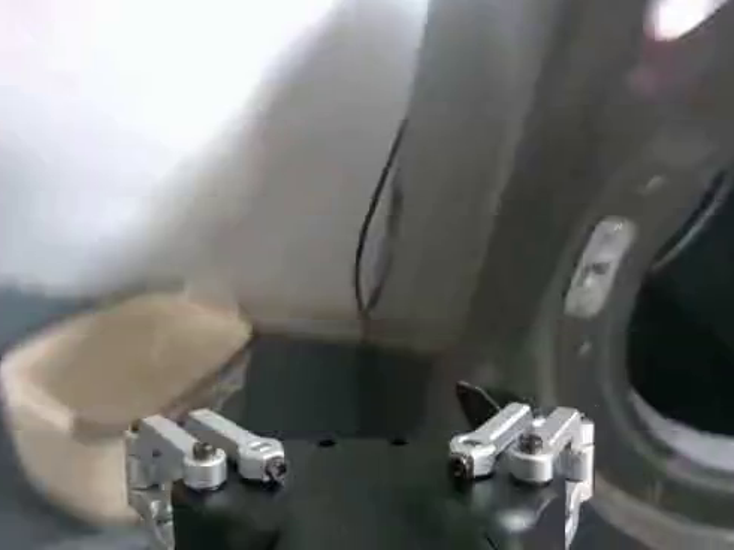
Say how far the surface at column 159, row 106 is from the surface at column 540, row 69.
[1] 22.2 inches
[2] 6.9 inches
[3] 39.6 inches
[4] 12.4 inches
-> 3
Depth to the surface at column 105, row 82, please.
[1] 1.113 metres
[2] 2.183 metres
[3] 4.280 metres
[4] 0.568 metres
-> 1
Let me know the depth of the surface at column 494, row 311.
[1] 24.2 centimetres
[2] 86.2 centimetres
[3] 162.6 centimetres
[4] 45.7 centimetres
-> 4
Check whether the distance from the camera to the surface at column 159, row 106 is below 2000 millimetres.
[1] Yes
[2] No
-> 1
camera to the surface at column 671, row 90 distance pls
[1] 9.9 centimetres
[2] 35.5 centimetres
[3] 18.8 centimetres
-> 2
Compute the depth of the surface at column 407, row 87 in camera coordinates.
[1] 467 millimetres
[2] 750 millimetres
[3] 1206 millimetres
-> 3
